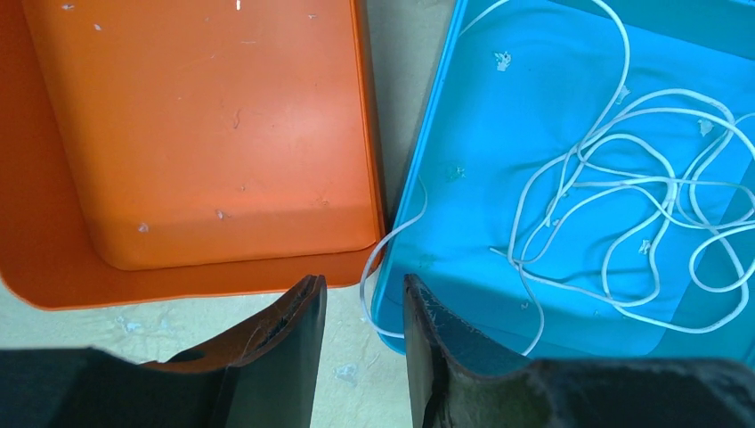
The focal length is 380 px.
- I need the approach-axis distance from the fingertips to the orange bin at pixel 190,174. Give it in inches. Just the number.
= 3.4
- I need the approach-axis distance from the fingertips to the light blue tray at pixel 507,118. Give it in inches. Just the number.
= 3.9
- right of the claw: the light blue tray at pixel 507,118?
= yes
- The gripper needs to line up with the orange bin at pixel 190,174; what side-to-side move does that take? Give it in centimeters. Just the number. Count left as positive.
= 10.5
